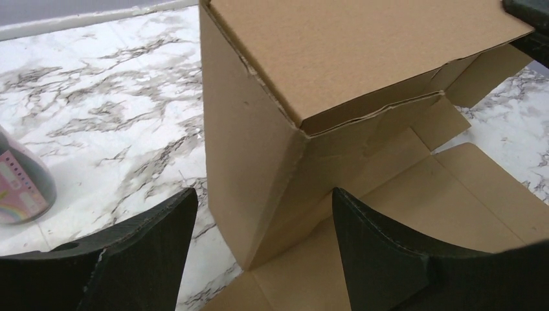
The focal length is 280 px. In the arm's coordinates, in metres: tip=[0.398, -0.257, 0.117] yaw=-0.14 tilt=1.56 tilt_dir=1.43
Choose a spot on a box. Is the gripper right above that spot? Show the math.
Box: at (336, 83)
Where the gripper would land: (263, 194)
Error right in the picture ≈ 0.010 m
Error up in the picture ≈ -0.010 m, after correcting for the viewing angle (in raw pixels, the point is above the landing spot)
Picture right, in the arm's axes = (cos(yaw), sin(yaw)) = (cos(-0.14), sin(-0.14)) = (0.990, -0.140)
Picture up, in the arm's axes = (-sin(yaw), cos(yaw)) = (0.140, 0.990)
Move = error right × picture right + error up × picture up = 0.010 × (0.990, -0.140) + (-0.010) × (0.140, 0.990) = (0.009, -0.011) m
New position = tip + move = (0.398, -0.257) + (0.009, -0.011) = (0.407, -0.268) m
Distance to move = √(0.009² + (-0.011)²) = 0.014 m
Lined up (within 0.02 m)? 0.014 < 0.02, so yes
